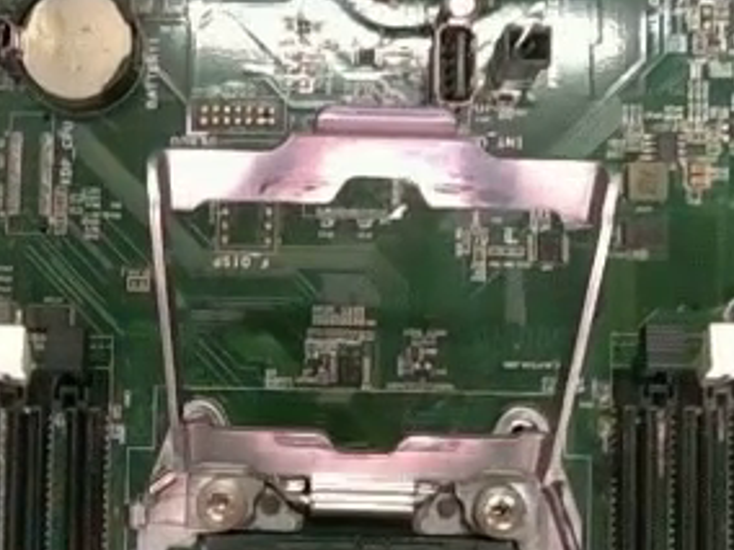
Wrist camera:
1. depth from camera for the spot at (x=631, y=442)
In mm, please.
176 mm or so.
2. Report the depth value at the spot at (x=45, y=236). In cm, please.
Somewhere near 17.8 cm.
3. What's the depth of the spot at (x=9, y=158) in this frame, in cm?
I'd say 17.9 cm.
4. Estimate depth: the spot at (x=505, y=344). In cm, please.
Estimated at 17.9 cm.
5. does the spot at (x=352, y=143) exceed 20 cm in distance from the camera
No
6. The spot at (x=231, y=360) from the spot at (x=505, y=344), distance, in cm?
Best guess: 4.8 cm.
